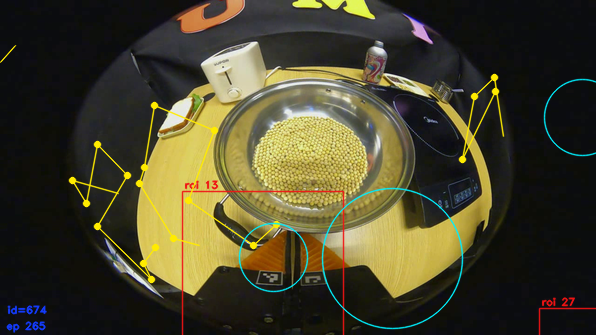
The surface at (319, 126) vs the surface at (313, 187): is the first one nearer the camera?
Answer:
No.
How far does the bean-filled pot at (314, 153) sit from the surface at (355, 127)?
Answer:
9.8cm.
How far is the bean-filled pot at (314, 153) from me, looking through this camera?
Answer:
23.0cm.
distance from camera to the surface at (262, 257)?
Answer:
9.1cm.
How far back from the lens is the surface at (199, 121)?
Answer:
30.4cm.
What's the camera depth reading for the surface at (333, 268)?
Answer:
7.5cm.
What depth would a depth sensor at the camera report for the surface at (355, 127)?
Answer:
24.4cm.
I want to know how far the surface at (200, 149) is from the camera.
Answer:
26.0cm.
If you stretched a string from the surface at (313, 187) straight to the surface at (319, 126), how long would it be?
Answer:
12.9cm.
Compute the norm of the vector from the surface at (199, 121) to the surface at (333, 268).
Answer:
41.7cm.
